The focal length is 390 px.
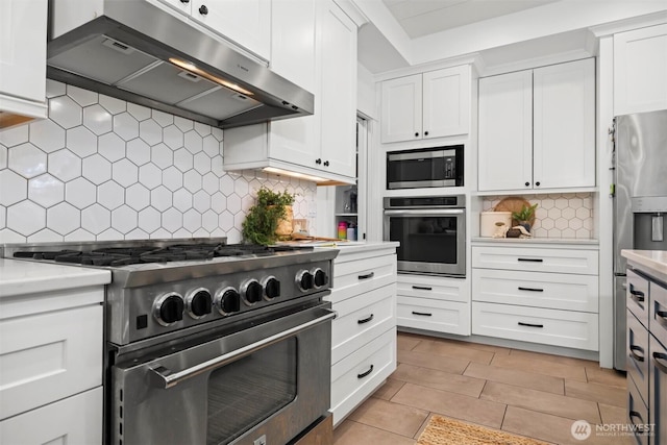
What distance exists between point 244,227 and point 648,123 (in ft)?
9.06

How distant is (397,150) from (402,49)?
0.89 m

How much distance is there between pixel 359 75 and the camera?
357 centimetres

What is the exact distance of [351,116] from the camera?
2.62m

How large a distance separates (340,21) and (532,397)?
263cm

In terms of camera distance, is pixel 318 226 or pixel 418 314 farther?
pixel 418 314

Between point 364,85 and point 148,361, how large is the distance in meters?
3.24

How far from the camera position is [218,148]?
2.06 metres

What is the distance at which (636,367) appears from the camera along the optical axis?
5.22 feet

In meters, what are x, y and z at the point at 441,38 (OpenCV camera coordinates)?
(0.97, -1.65, 3.46)

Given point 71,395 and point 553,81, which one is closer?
point 71,395

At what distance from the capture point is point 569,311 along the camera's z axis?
3.04 metres

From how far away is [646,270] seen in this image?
1401mm

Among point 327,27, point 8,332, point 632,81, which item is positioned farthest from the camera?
point 632,81

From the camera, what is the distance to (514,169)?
3551 millimetres

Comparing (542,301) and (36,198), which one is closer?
(36,198)

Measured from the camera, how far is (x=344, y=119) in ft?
8.31

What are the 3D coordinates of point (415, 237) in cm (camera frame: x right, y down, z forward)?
(76, 14, 358)

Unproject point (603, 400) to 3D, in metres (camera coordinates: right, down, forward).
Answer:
(1.62, 1.07, 2.31)

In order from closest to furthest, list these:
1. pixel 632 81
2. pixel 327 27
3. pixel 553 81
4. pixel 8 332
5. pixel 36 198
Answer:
pixel 8 332 → pixel 36 198 → pixel 327 27 → pixel 632 81 → pixel 553 81

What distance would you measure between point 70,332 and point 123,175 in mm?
932

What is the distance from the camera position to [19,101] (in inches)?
39.9

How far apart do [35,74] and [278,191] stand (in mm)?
1481
